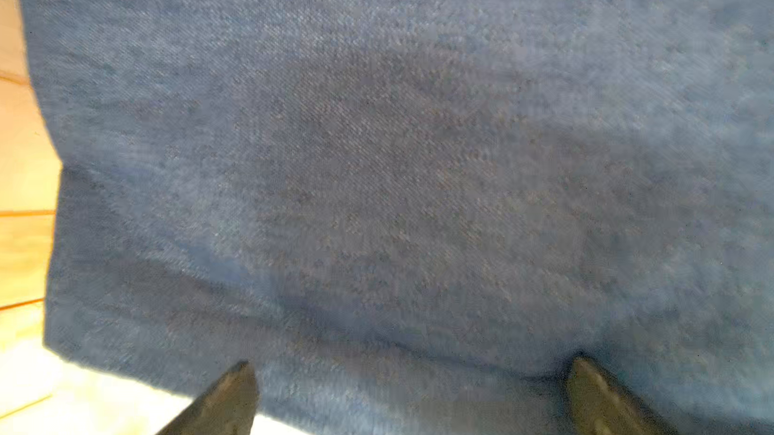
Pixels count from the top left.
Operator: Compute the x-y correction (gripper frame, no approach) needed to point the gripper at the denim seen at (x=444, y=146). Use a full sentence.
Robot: To line the gripper up with the denim seen at (x=444, y=146) in its own frame, it should move 10 millimeters right and 60 millimeters up.
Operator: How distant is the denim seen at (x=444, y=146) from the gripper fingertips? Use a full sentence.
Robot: Measured at the fingertips, my distance to the denim seen at (x=444, y=146) is 65 millimeters.
